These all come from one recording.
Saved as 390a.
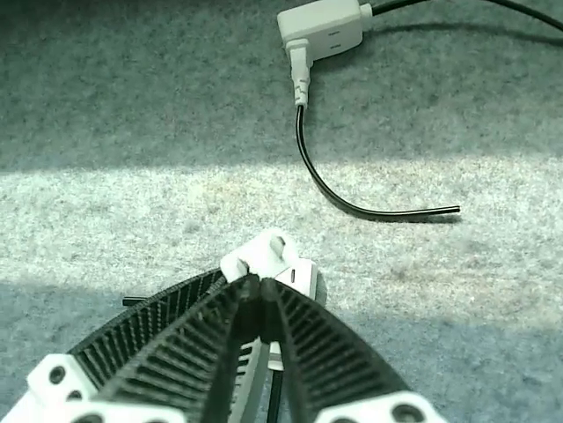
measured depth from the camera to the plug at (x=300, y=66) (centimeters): 23.6
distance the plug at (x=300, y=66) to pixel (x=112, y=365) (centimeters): 18.6
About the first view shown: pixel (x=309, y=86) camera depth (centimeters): 25.6
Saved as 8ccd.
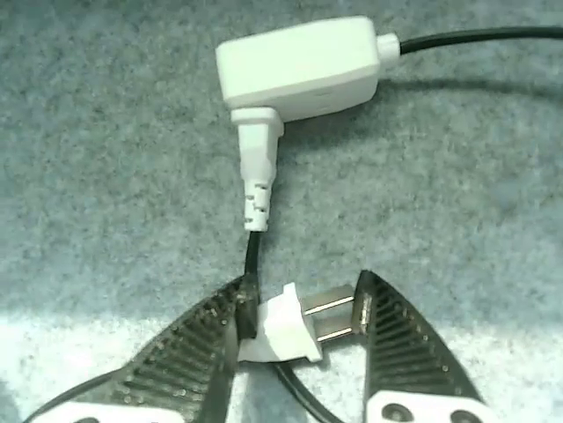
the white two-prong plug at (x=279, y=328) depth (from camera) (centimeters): 11.4
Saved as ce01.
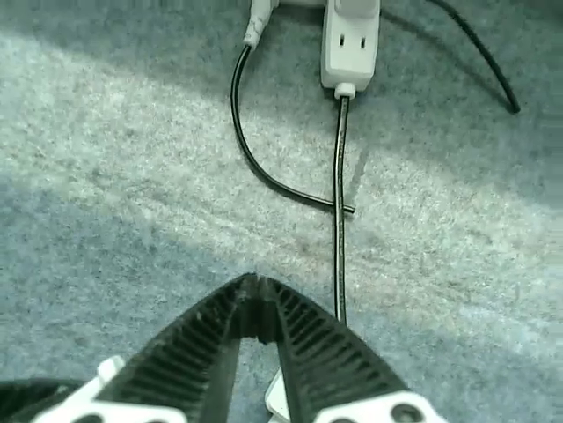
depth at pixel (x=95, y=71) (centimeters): 21.7
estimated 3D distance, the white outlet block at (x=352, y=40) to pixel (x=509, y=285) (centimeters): 16.1
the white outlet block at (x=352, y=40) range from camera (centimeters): 21.4
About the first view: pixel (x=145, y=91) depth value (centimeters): 28.3
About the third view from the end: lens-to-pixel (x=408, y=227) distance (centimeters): 21.5
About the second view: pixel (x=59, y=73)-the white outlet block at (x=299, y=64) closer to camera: white outlet block at (x=299, y=64)
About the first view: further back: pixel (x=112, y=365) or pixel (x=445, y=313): pixel (x=445, y=313)
